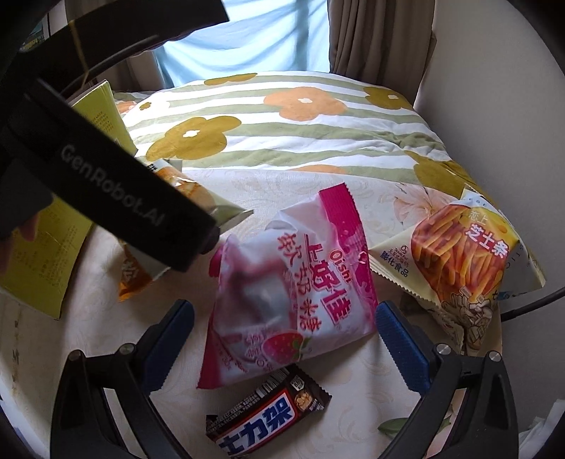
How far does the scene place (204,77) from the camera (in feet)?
3.356

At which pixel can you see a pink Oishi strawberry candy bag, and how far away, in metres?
(293, 275), 0.106 metres

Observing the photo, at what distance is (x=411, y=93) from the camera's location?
0.819 metres

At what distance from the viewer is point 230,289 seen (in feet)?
0.317

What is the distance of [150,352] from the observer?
0.207 ft

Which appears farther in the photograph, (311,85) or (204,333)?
(311,85)

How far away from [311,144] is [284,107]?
8.85 inches

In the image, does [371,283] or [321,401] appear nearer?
[321,401]

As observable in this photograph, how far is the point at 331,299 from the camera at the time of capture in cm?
11.1

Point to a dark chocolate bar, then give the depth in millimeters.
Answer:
(272, 413), 84 millimeters

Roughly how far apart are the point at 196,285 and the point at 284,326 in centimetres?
7.5

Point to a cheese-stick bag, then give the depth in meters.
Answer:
[459,254], 0.092 meters

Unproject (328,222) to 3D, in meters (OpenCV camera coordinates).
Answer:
(0.028, -0.011, 0.128)

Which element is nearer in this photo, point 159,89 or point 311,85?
point 311,85

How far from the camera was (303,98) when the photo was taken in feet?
2.143

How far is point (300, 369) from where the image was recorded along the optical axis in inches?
4.21

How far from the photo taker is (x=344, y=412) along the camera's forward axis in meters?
0.094

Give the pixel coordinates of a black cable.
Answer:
(537, 304)

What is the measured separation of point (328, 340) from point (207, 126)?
678 mm

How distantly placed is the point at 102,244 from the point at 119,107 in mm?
1237

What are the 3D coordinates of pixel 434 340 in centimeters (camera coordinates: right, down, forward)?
(10.7, 7.0, 11.2)
